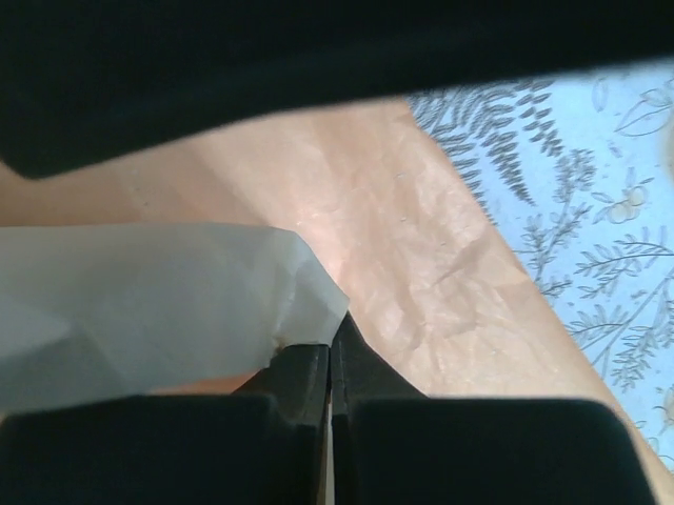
The distance between the lens and the point at (437, 387) is 20 cm.
The image puts the point at (311, 210) at a depth of 17 cm.
The point at (422, 255) and the point at (577, 308) are 7 cm apart.
Measured from the camera, the point at (577, 308) is 19 cm away.
The point at (566, 317) and the point at (34, 220) sit about 21 cm from each other.
Depth comparison of the point at (34, 220) and the point at (422, 255): the farther is the point at (422, 255).
In this image, the depth of the point at (566, 317) is roughly 19 cm.
